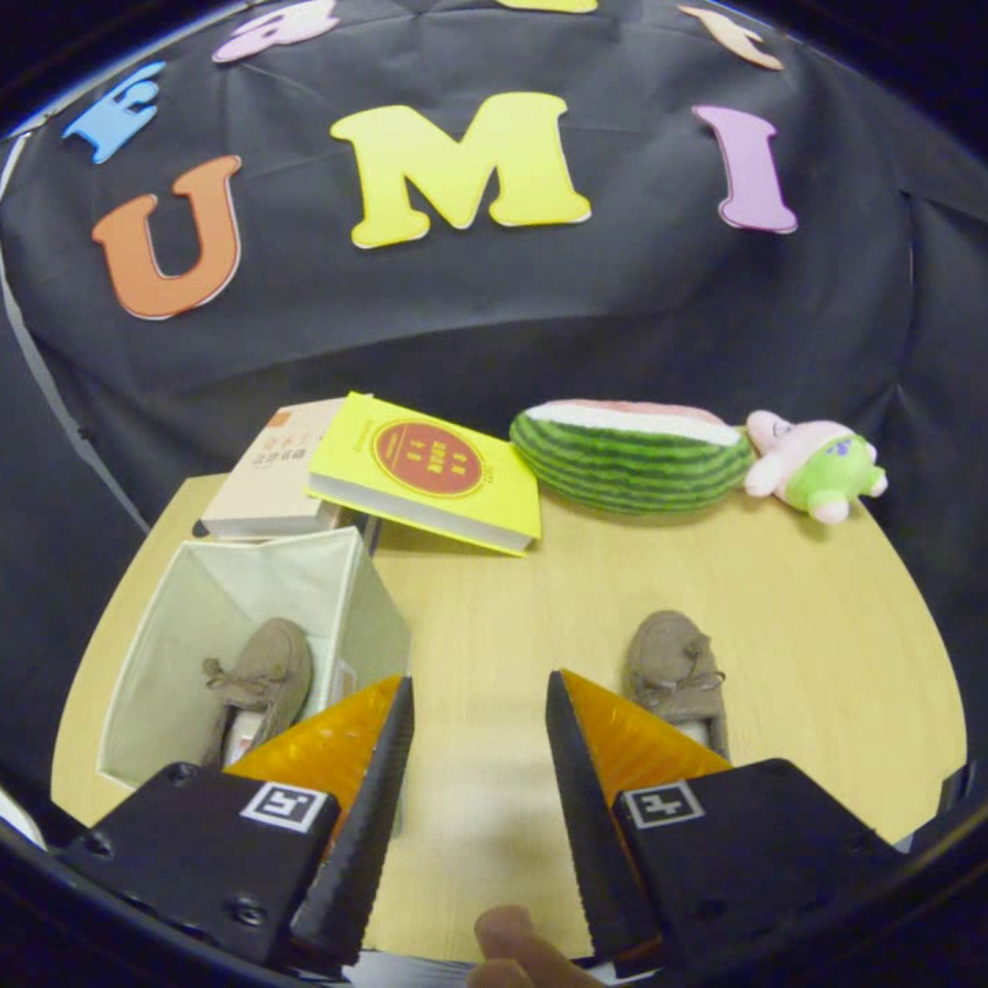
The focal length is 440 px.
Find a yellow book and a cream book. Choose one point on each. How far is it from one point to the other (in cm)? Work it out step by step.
Yellow book: at (406, 468), depth ≈ 47.6 cm
Cream book: at (261, 509), depth ≈ 45.1 cm
Difference in the image plane ≈ 17.1 cm
Depth difference = 47.6 − 45.1 = 2.5 cm
Straight-line distance = √(difference in the image plane² + depth difference²) = √(17.1² + 2.5²) = 17.3 cm
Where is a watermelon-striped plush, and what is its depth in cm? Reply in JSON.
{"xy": [633, 457], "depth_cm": 44.4}
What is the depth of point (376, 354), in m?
0.652
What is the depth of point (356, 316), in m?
0.607
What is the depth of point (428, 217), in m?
0.504
